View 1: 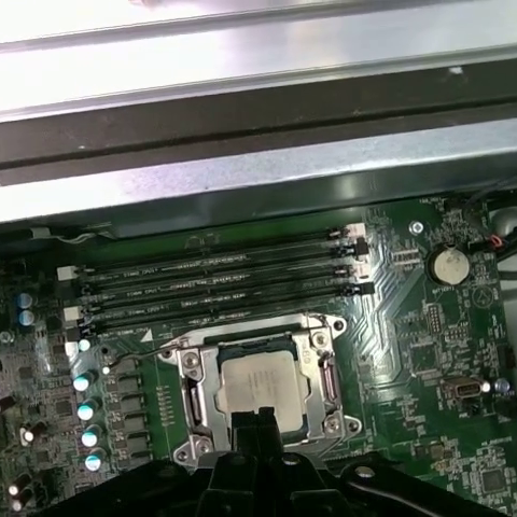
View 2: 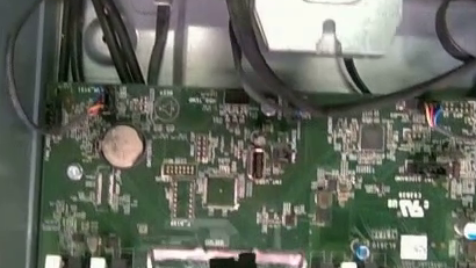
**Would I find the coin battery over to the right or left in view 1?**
right

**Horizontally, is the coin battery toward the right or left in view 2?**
left

